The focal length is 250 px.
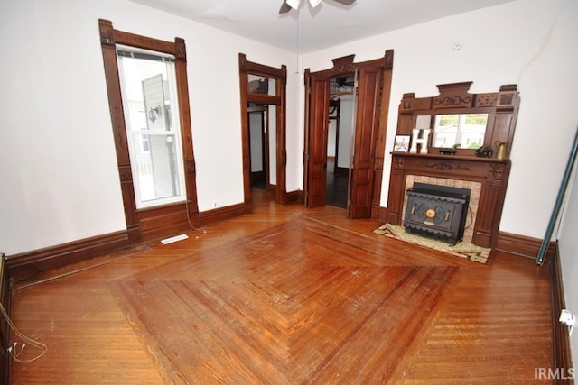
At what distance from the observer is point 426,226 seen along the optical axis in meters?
3.61

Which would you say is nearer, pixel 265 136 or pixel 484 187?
pixel 484 187

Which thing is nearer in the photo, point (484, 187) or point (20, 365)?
point (20, 365)

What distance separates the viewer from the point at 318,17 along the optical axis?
3434 millimetres

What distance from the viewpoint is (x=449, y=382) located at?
1.56 m

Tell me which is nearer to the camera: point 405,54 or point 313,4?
point 313,4

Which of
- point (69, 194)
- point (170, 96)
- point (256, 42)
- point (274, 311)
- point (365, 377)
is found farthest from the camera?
point (256, 42)

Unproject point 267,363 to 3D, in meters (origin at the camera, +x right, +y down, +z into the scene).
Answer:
(-0.14, 1.14, 1.68)

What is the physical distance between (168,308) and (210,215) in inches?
83.6

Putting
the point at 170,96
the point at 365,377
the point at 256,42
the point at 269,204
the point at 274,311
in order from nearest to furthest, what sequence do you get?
the point at 365,377
the point at 274,311
the point at 170,96
the point at 256,42
the point at 269,204

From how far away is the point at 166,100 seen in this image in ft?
11.7

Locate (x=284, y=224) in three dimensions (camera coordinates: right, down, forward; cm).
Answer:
(-8, 53, 425)

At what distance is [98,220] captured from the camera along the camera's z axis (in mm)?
3100

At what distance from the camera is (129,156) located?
10.6ft

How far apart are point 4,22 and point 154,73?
136cm

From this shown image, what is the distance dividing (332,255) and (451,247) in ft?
5.35

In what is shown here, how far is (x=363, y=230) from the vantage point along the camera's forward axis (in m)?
3.97

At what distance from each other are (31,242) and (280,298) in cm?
270

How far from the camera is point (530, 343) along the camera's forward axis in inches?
73.0

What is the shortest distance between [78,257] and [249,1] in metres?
3.65

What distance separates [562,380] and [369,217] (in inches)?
122

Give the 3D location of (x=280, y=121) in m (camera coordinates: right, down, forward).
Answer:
(-0.17, -1.41, 4.98)

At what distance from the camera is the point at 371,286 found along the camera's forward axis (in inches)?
99.3
